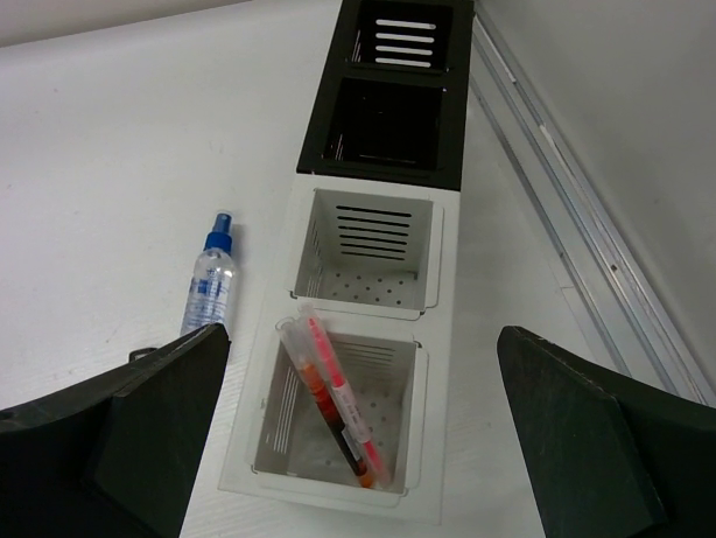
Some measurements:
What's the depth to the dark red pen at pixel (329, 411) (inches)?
About 10.5 inches.
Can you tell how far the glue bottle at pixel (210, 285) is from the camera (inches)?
About 14.8 inches.
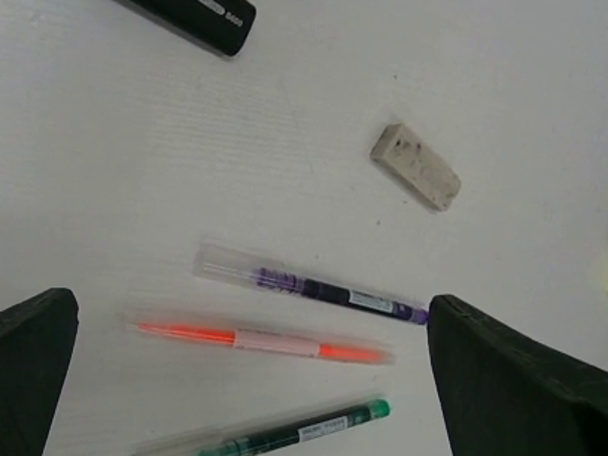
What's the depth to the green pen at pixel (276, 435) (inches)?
About 11.5 inches.
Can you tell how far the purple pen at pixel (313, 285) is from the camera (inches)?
About 11.3 inches.
